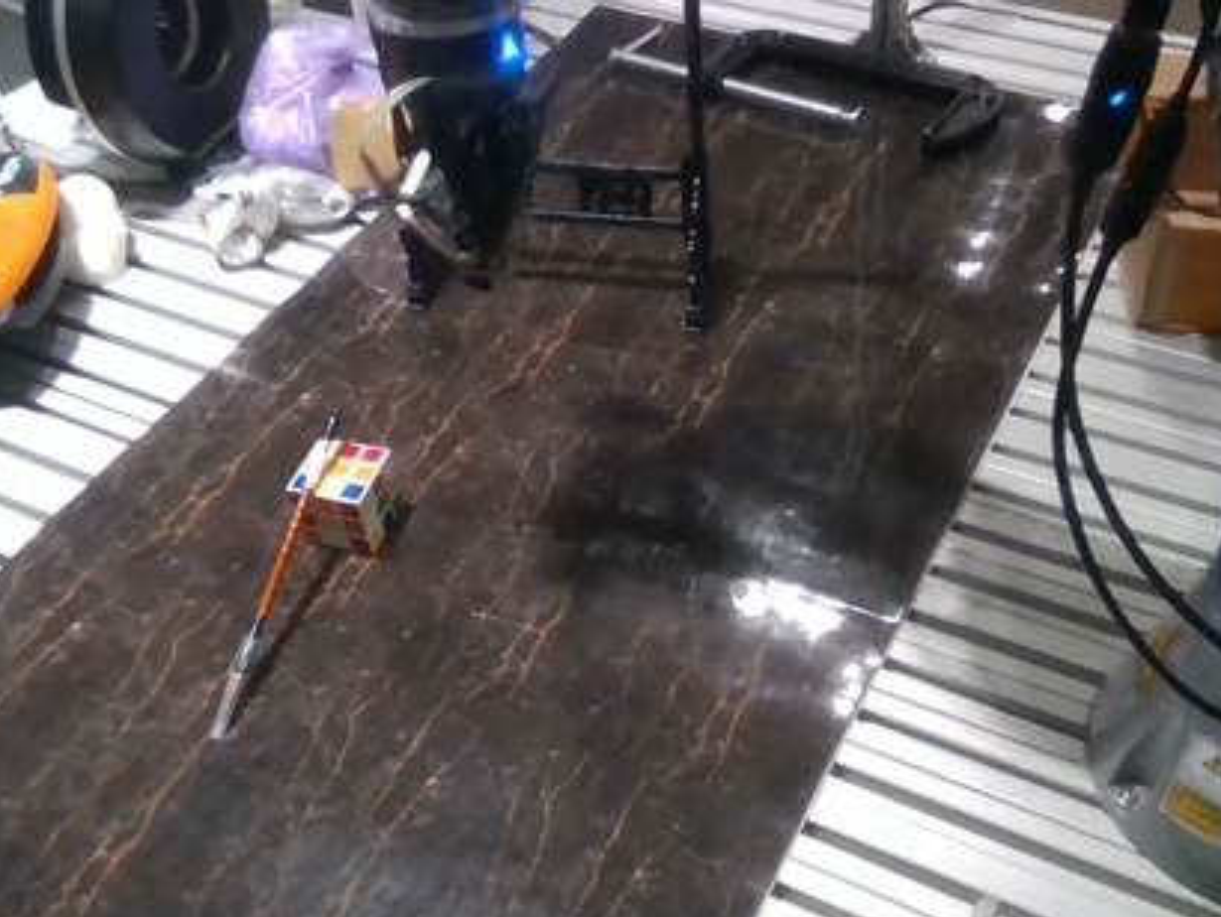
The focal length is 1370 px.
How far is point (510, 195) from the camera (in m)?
0.828
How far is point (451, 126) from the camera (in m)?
0.750
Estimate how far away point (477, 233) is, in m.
0.805
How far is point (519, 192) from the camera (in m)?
0.827
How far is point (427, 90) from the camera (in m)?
0.721
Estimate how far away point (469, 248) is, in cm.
81.2
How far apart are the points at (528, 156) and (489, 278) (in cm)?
7.6
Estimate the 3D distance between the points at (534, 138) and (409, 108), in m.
0.103
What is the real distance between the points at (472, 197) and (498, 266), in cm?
6.9
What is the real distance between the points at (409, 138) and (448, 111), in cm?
3.2
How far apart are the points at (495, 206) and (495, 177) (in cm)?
2.1
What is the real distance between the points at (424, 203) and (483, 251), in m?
0.072
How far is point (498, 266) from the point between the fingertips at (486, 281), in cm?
1.4
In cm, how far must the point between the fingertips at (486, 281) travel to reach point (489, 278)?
1.8
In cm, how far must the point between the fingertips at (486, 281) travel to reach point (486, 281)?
1.9
